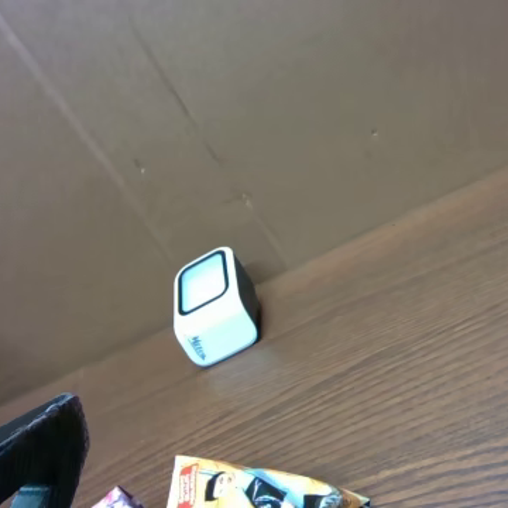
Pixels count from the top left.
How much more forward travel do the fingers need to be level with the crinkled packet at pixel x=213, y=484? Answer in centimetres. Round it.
Close to 13 cm.
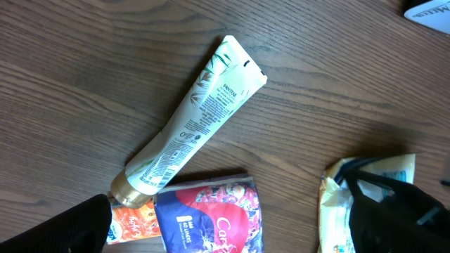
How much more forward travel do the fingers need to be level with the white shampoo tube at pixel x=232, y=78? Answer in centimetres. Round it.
Close to 16 cm.
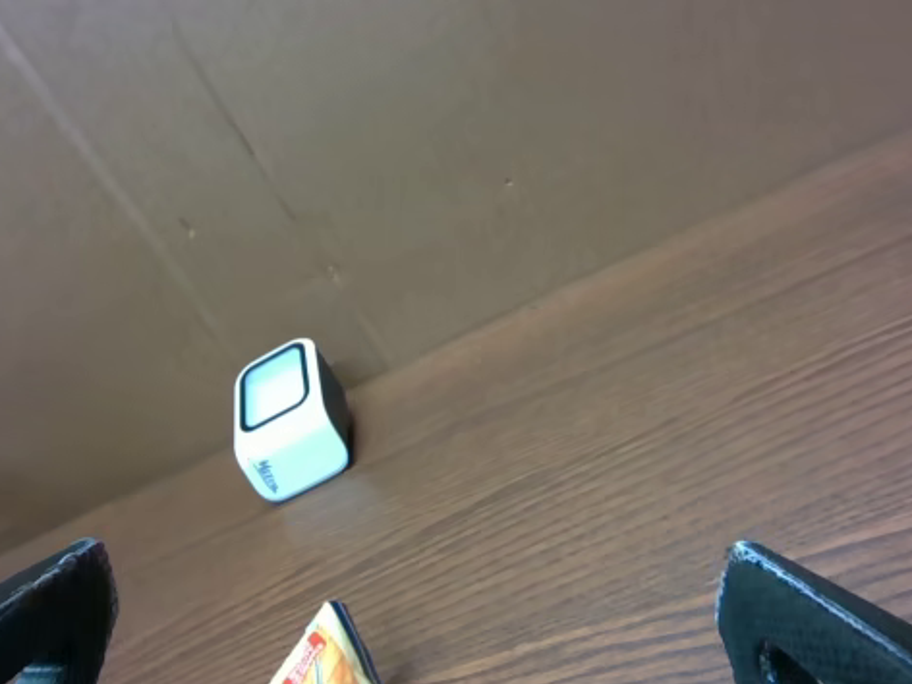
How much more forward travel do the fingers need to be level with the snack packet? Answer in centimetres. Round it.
Close to 12 cm.
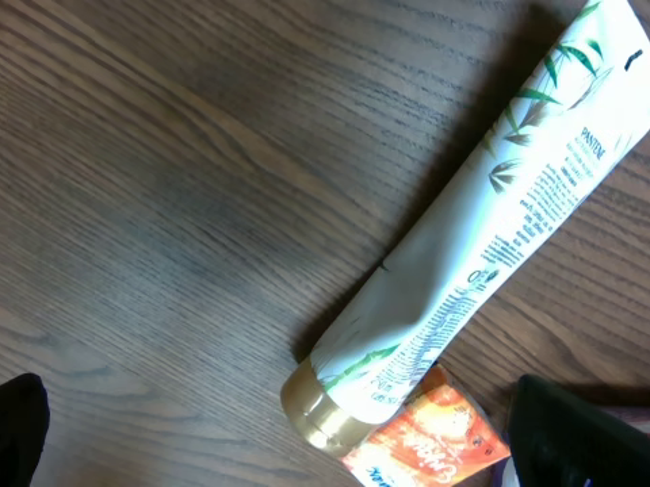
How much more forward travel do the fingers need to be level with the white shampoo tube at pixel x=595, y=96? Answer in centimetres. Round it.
Close to 9 cm.
